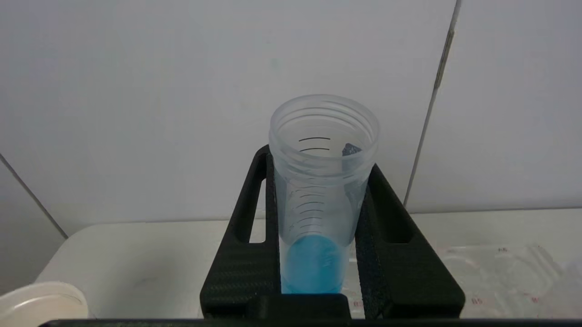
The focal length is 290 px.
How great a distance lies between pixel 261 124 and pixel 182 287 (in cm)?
17.9

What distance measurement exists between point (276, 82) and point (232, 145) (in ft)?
0.254

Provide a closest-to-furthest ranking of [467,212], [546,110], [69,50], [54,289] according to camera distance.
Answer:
[54,289] → [69,50] → [546,110] → [467,212]

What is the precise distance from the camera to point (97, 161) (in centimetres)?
29.5

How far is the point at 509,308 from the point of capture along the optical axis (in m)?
0.258

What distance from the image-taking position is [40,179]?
1.025ft

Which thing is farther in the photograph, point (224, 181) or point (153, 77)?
point (224, 181)

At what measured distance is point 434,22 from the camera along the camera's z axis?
21.2 cm

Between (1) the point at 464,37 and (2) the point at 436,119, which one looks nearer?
(1) the point at 464,37

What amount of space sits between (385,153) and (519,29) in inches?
5.44

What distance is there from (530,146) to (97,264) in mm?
460

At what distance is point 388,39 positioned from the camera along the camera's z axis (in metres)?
0.219

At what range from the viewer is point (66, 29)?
8.43 inches

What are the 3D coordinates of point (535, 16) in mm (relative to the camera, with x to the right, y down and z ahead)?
(178, -105, 209)

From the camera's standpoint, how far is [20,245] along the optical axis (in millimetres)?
399

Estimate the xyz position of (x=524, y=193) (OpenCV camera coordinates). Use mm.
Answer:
(269, 36, 330)

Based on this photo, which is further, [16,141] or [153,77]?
[16,141]

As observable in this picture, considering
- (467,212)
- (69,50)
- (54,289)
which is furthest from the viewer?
(467,212)

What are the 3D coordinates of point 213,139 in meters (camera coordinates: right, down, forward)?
(-0.071, -0.021, 0.278)

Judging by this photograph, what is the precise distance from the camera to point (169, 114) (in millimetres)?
261

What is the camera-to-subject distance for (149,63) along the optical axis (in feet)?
0.759

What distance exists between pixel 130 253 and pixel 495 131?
0.393 m

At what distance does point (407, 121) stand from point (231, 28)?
169 mm
